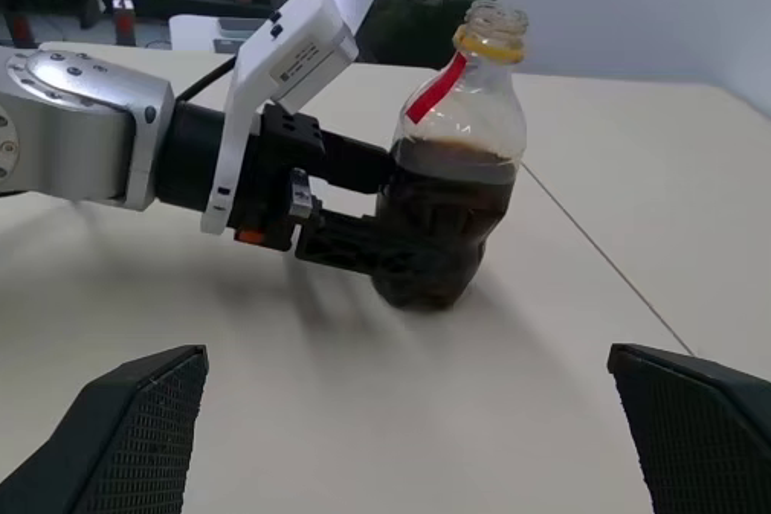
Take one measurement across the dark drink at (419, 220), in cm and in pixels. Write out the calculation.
Real span: about 6.0 cm
Endpoints: (377, 206), (484, 242)
Span in the image = sqrt((484 - 377)^2 + (242 - 206)^2) = 113 px
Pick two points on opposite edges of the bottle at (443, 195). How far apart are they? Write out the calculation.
Real span: about 16.0 cm
Endpoints: (410, 307), (500, 4)
Span in the image = sqrt((500 - 410)^2 + (307 - 4)^2) = 316 px
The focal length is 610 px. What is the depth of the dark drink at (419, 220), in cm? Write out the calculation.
Distance from the camera = focal length * real span / span in the image = 610 * 6.0 / 113 = 32.4 cm
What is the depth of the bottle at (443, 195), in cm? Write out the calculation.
Distance from the camera = focal length * real span / span in the image = 610 * 16.0 / 316 = 30.9 cm
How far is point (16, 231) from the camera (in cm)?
36.0
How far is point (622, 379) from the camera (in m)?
0.101
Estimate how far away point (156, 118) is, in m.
0.263
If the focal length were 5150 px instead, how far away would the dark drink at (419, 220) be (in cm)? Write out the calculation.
Distance from the camera = focal length * real span / span in the image = 5150 * 6.0 / 113 = 273.5 cm
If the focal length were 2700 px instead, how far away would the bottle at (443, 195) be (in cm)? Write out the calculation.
Distance from the camera = focal length * real span / span in the image = 2700 * 16.0 / 316 = 136.7 cm
